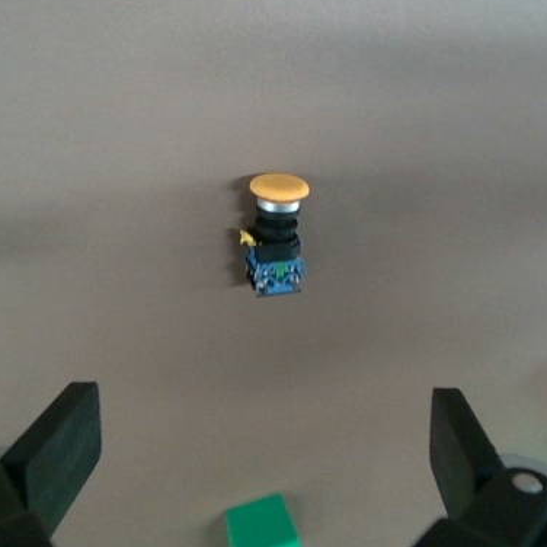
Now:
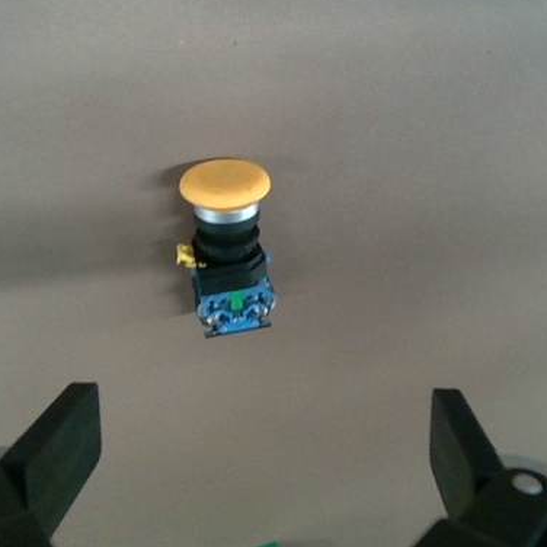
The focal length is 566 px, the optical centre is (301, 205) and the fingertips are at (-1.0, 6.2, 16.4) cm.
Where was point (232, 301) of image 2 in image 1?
[277, 270]
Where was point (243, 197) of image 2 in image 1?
[295, 194]
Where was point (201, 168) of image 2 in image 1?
[262, 177]
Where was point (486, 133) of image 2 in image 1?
[443, 165]
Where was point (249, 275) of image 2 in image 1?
[291, 251]
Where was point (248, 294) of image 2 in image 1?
[288, 265]
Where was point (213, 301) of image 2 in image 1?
[264, 269]
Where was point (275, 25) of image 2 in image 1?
[313, 89]
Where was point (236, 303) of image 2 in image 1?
[279, 272]
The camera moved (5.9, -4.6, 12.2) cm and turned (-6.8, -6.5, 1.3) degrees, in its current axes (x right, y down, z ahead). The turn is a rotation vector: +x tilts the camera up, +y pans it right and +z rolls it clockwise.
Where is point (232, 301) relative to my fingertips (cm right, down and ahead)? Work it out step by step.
In image 1: (277, 270)
Lens distortion: small
Corrected for the turn = (277, 270) rotated by (6.8, 6.5, -1.3) degrees = (342, 202)
Disparity in x = 342 - 232 = 110 px
Pixels from centre = 342 - 301 = 41 px
Depth = (focal length * move right - pixels from centre * move ahead) / disparity = (566 * 5.9 - 41 * 12.2) / 110 = (3339.4 - 500.2) / 110 = 2839.2 / 110 = 25.8 cm
Right of the camera = (x - centre x) * depth / focal length = (232 - 301) * 25.8 / 566 = -3.1 cm
Down from the camera = (y - centre y) * depth / focal length = (301 - 205) * 25.8 / 566 = 4.4 cm
From the fingertips = (right, down, depth) - fingertips = (-3.1, 4.4, 25.8) - (-1.0, 6.2, 16.4) = (-2.1, -1.8, 9.4) cm
Would the fingertips close on that exact spot? no
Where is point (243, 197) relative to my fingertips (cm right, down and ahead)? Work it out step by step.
In image 1: (295, 194)
Lens distortion: small
Corrected for the turn = (295, 194) rotated by (6.8, 6.5, -1.3) degrees = (359, 125)
Disparity in x = 359 - 243 = 116 px
Pixels from centre = 359 - 301 = 58 px
Depth = (focal length * move right - pixels from centre * move ahead) / disparity = (566 * 5.9 - 58 * 12.2) / 116 = (3339.4 - 707.6) / 116 = 2631.8 / 116 = 22.7 cm
Right of the camera = (x - centre x) * depth / focal length = (243 - 301) * 22.7 / 566 = -2.3 cm
Down from the camera = (y - centre y) * depth / focal length = (197 - 205) * 22.7 / 566 = -0.3 cm
From the fingertips = (right, down, depth) - fingertips = (-2.3, -0.3, 22.7) - (-1.0, 6.2, 16.4) = (-1.3, -6.5, 6.3) cm
Would the fingertips close on that exact spot? no
